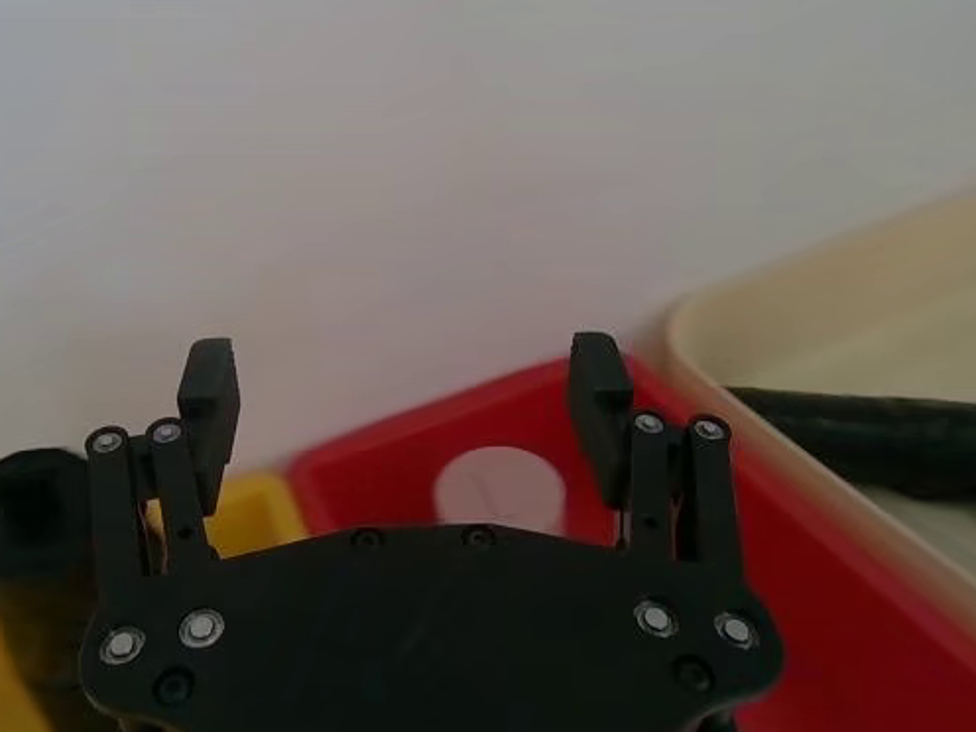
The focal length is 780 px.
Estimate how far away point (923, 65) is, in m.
0.440
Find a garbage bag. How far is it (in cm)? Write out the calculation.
Pixel: (876, 445)
Edge pixels: (868, 484), (873, 398)
Size in the image = √((873 - 868)² + (484 - 398)²) = 86 px
Real size ≈ 4.4 cm
Distance from the camera = focal length · real size / size in the image = 780 · 4.4 / 86 = 39.9 cm
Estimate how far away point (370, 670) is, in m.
0.096
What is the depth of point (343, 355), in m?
0.331
